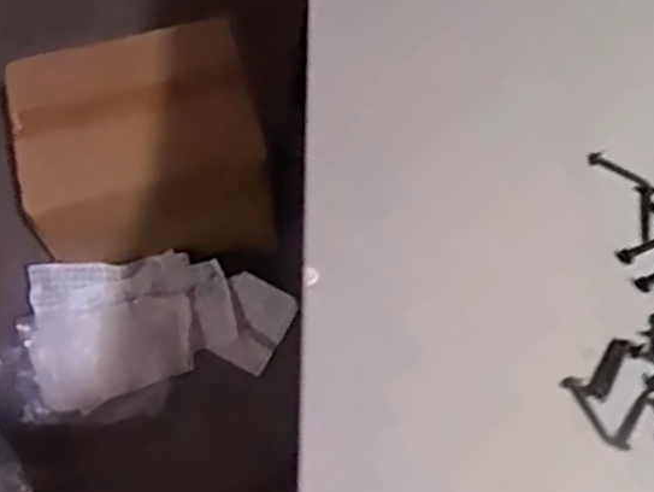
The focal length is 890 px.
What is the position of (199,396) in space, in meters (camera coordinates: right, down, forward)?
(-0.179, 0.210, 1.261)

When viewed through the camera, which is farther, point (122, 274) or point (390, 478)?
point (122, 274)

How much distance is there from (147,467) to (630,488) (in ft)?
3.086

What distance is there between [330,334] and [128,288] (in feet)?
3.047

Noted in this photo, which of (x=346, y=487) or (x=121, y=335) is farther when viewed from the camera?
(x=121, y=335)

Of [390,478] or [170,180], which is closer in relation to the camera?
[390,478]

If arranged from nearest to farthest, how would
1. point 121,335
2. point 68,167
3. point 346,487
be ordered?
point 346,487
point 68,167
point 121,335

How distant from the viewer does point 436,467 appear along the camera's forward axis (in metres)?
0.385

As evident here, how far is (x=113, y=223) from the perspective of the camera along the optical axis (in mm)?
1214

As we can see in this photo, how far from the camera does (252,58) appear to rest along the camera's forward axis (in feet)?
3.942

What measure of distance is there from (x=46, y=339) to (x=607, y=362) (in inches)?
39.87

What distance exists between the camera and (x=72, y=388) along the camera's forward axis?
4.116 ft

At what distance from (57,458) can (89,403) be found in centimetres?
8.5

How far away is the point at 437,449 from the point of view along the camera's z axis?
389 millimetres

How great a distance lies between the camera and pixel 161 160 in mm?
1164

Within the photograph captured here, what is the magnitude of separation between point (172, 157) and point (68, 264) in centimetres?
23.6

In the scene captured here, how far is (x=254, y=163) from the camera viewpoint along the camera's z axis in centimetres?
118.2

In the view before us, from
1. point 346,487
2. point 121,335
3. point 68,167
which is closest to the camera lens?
point 346,487

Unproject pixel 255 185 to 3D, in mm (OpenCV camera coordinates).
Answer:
(-96, -82, 1216)

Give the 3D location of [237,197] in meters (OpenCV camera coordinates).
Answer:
(-0.122, -0.067, 1.231)

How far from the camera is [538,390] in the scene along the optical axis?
39.5cm

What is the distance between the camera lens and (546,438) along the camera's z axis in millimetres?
387

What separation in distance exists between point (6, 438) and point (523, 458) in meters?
0.987
